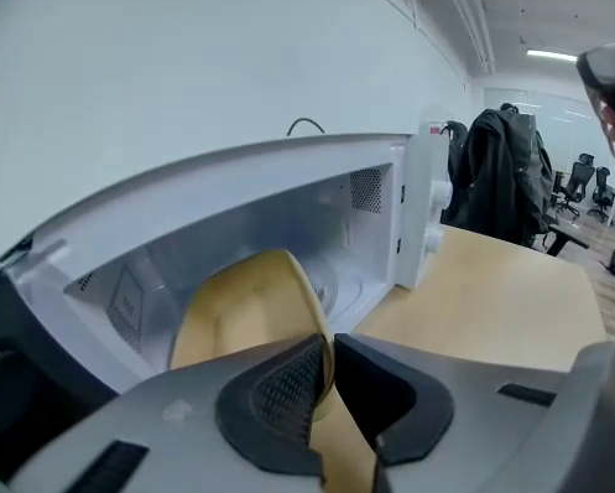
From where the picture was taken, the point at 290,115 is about 63 centimeters away.
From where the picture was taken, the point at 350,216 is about 26 centimeters away.
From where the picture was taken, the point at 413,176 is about 20 centimeters away.
